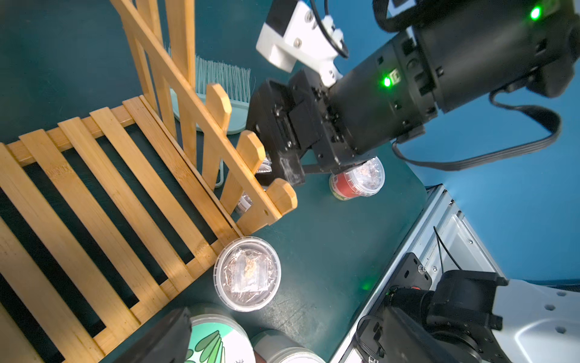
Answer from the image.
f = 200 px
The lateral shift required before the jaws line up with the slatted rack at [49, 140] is 0.240 metres to the left.
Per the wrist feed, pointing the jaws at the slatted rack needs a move up.
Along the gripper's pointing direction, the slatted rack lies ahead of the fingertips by 0.147 metres.
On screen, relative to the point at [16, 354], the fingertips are higher.
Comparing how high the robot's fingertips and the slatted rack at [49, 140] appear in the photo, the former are lower.
